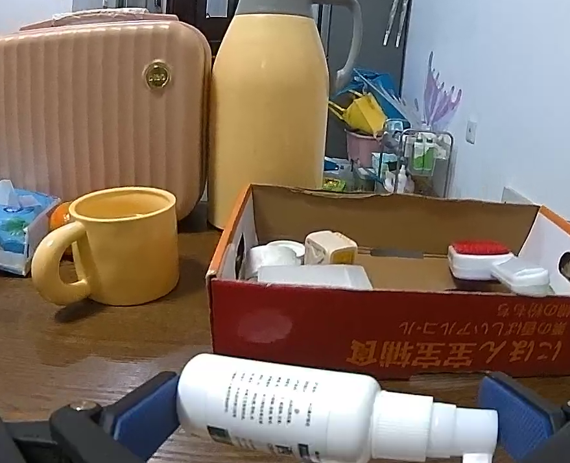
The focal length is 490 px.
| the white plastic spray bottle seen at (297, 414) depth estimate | 12.2 centimetres. |
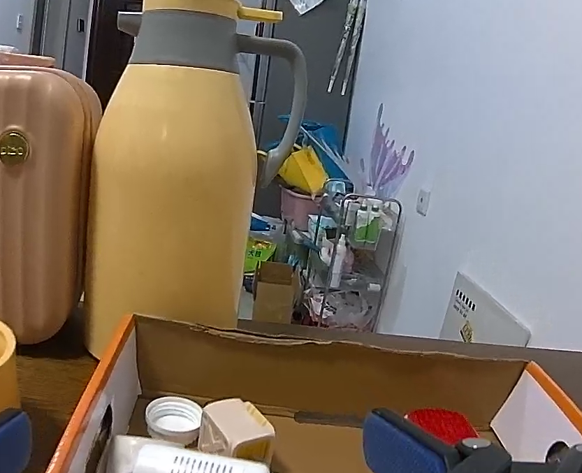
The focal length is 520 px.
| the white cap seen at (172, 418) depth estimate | 33.4 centimetres. |
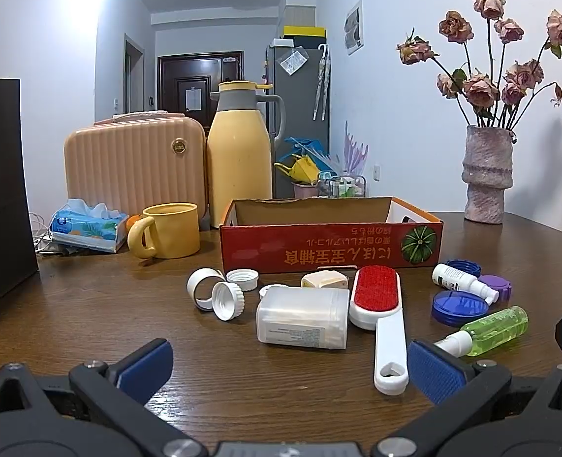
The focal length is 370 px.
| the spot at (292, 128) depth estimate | 322.9 centimetres. |
